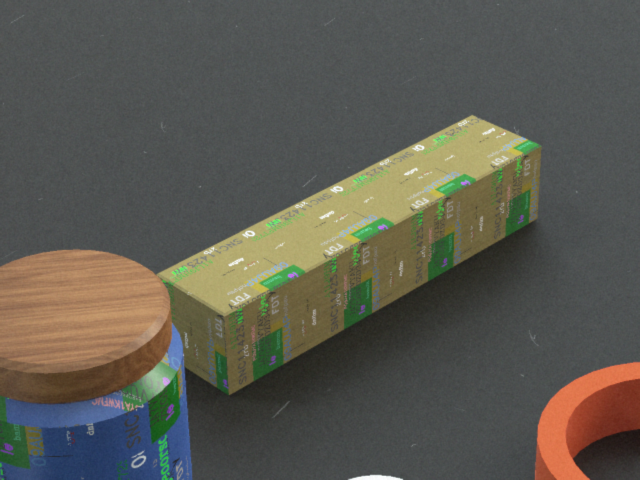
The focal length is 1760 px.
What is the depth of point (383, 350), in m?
0.71
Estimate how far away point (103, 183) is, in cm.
82.9
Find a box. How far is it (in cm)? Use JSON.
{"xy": [349, 250], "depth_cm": 70.5}
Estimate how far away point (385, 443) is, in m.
0.66
